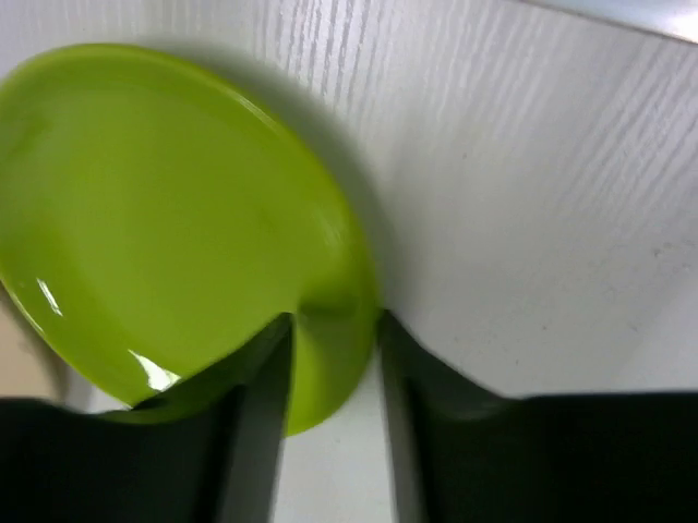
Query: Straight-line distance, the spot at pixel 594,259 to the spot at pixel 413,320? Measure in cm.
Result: 6
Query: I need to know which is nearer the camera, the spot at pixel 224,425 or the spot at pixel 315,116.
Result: spot at pixel 224,425
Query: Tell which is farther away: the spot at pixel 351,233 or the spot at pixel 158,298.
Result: spot at pixel 158,298
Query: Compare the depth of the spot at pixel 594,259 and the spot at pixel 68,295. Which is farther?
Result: spot at pixel 68,295
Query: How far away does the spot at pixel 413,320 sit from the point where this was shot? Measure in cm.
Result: 15
